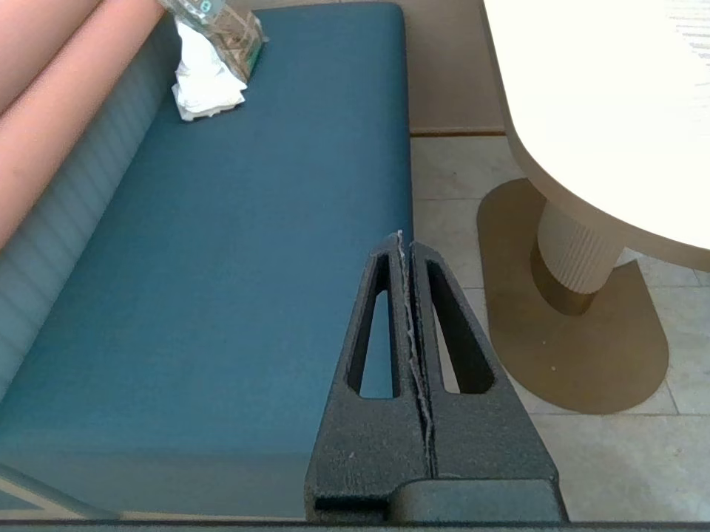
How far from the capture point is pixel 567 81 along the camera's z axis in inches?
17.21

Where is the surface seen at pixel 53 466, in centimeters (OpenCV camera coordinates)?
(-38.8, 25.9, 61.3)

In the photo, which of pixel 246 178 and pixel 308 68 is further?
pixel 308 68

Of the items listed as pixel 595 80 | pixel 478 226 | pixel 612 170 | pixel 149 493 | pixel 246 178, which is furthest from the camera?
pixel 478 226

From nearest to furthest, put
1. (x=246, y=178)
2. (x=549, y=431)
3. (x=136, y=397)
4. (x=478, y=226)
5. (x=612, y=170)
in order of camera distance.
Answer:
(x=612, y=170)
(x=136, y=397)
(x=246, y=178)
(x=549, y=431)
(x=478, y=226)

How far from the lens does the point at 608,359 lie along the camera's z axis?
3.432ft

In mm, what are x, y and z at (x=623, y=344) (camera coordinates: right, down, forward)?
(602, 176, 1067)

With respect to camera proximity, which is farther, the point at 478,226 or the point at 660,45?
the point at 478,226

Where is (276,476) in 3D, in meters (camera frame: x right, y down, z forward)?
(-0.096, 0.261, 0.592)

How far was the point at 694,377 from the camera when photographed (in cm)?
100.9

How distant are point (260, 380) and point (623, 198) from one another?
17.04 inches

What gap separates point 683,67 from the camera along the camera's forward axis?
17.32 inches

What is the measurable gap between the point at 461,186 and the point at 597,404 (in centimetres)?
76.4

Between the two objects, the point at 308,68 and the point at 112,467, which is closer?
the point at 112,467

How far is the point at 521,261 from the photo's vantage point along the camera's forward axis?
1.237 metres

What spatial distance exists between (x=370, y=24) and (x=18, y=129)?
831 mm

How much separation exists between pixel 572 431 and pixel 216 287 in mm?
752

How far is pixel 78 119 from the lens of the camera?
0.701 meters

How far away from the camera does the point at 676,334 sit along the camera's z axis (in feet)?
3.532

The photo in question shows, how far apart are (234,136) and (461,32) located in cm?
82.1

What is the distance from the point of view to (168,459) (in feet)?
1.854

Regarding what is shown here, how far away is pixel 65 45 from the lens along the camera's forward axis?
699 millimetres

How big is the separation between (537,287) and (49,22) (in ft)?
3.544
